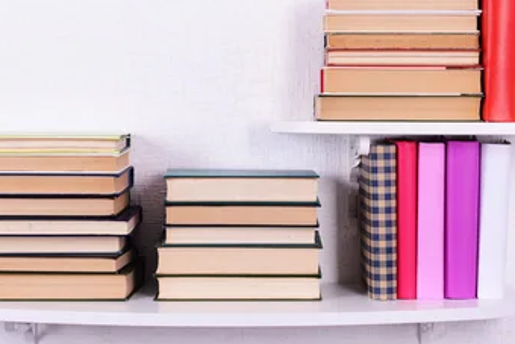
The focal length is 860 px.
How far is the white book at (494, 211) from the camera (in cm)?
127.4
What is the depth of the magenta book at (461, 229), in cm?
126.8
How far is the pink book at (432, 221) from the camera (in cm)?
126.8
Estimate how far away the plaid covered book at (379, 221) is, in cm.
126.1
